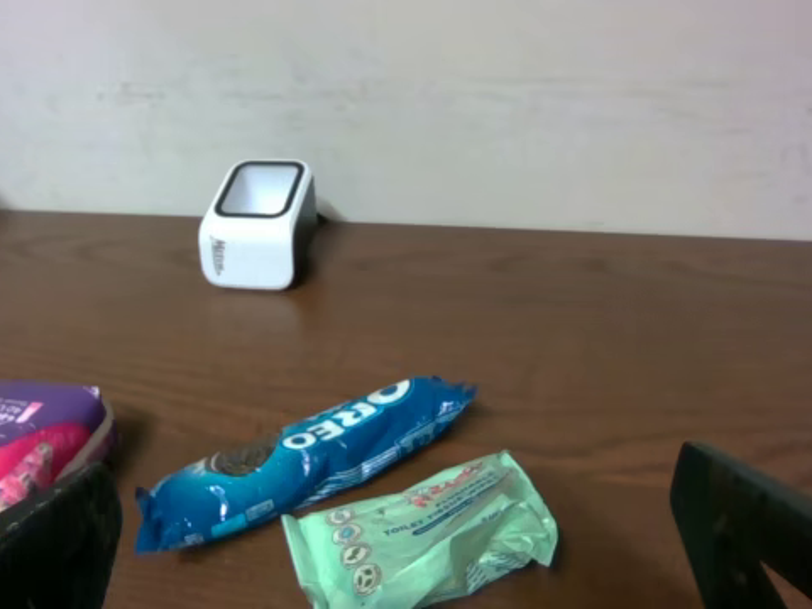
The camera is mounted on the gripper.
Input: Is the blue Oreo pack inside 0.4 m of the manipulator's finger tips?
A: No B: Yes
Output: B
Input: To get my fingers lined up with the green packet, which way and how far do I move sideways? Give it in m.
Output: 0.017 m right
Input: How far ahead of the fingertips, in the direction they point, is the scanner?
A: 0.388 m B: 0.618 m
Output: A
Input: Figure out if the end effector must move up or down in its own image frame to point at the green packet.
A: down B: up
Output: A
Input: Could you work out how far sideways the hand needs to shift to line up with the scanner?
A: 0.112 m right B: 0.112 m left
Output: B
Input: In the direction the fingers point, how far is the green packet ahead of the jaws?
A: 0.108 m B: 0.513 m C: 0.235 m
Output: A
